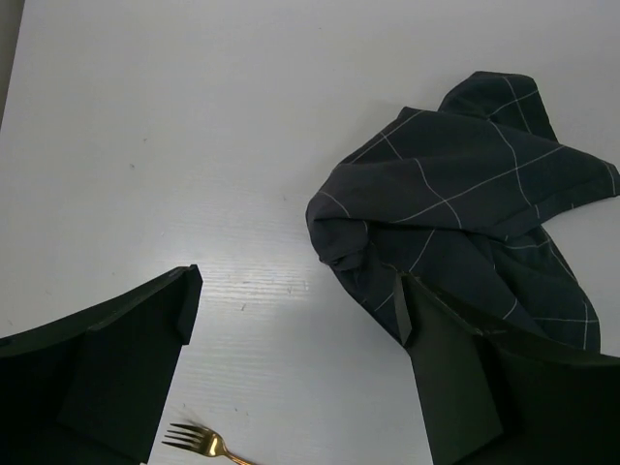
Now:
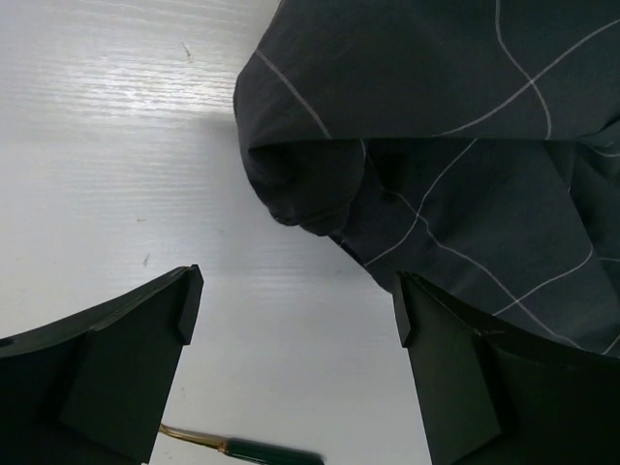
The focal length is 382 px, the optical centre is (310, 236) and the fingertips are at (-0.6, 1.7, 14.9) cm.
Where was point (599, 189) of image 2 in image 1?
[513, 267]
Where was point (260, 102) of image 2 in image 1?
[319, 204]
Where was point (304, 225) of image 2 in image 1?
[335, 264]
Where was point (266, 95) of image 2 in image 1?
[322, 201]
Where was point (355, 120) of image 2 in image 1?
[360, 210]
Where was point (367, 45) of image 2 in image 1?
[364, 183]
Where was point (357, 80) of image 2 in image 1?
[361, 195]
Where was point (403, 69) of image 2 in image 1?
[380, 192]
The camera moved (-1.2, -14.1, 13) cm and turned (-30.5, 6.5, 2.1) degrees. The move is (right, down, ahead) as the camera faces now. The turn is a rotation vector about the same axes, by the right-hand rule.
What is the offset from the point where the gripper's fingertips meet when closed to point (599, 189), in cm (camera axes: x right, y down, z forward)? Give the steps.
Same point in image 1: (513, 267)
Lens distortion: small
With the camera's turn undone = (513, 267) rotated by (30.5, -6.5, -2.1) degrees = (475, 47)
Parallax in y = 47 - 189 = -142 px
Pixels from centre = 47 - 236 = -189 px
Depth = (focal length × move down - pixels from centre × move ahead) / parallax = (382 × (-14.1) - (-189) × 13) / (-142) = (-5386.2 - (-2457)) / (-142) = -2929.2 / (-142) = 20.6 cm
Right of the camera ≈ 15.8 cm
Down from the camera ≈ -2.6 cm
From the fingertips = (right, down, depth) - fingertips = (15.8, -2.6, 20.6) - (-0.6, 1.7, 14.9) = (16.4, -4.3, 5.7) cm
Between the fingers? no
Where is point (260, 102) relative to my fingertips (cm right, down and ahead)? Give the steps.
Same point in image 1: (319, 204)
Lens distortion: small
With the camera's turn undone = (319, 204) rotated by (30.5, -6.5, -2.1) degrees = (266, -35)
Parallax in y = -35 - 102 = -137 px
Pixels from centre = -35 - 236 = -271 px
Depth = (focal length × move down - pixels from centre × move ahead) / parallax = (382 × (-14.1) - (-271) × 13) / (-137) = (-5386.2 - (-3523)) / (-137) = -1863.2 / (-137) = 13.6 cm
Right of the camera = (x - centre x) × depth / focal length = (260 - 310) × 13.6 / 382 = -1.8 cm
Down from the camera = (y - centre y) × depth / focal length = (102 - 236) × 13.6 / 382 = -4.8 cm
From the fingertips = (right, down, depth) - fingertips = (-1.8, -4.8, 13.6) - (-0.6, 1.7, 14.9) = (-1.2, -6.5, -1.3) cm
Between the fingers? no
